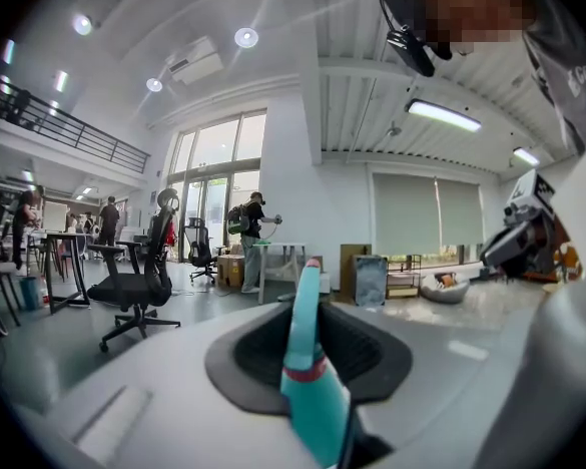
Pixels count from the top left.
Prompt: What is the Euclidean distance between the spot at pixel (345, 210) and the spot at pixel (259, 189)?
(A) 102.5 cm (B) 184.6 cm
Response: (B)

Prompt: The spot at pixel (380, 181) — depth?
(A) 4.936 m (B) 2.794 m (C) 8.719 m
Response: (B)

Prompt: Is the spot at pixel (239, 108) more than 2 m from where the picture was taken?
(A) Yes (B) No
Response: (A)

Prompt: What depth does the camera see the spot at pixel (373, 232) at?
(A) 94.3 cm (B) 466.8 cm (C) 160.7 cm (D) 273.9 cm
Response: (D)

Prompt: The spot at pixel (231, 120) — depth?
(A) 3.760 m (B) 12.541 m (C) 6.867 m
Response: (A)

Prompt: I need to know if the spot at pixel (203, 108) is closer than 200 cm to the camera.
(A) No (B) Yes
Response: (A)

